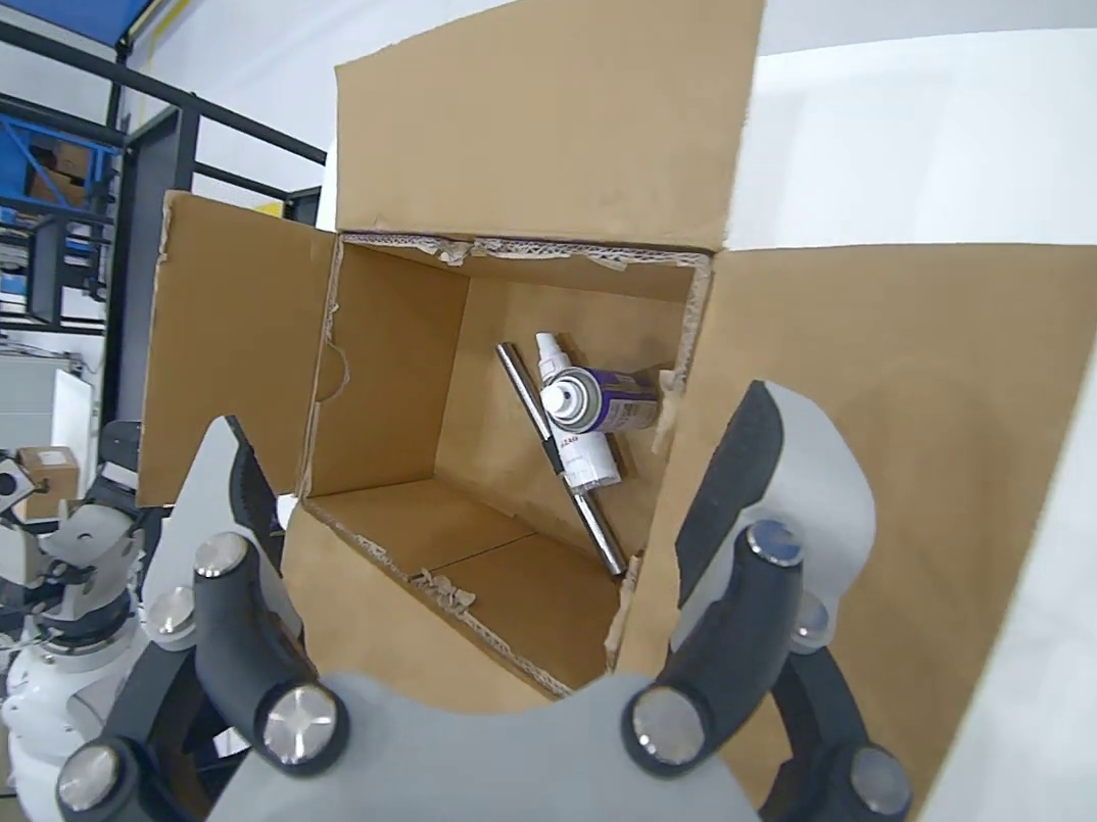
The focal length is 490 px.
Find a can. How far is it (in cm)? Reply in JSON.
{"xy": [584, 398], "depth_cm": 30.9}
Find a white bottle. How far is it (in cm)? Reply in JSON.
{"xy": [588, 457], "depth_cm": 37.4}
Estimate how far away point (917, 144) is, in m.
0.281
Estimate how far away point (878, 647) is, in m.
0.170
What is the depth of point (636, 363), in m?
0.391
